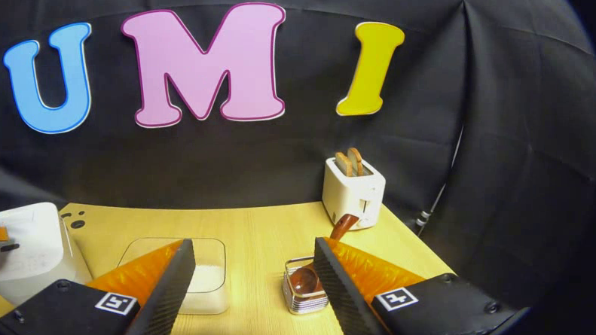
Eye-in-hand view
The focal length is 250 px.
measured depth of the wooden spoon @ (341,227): 40 centimeters
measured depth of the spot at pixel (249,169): 65 centimeters
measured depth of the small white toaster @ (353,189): 59 centimeters
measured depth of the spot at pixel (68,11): 24 centimeters
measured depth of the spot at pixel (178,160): 56 centimeters
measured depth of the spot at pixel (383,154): 77 centimeters
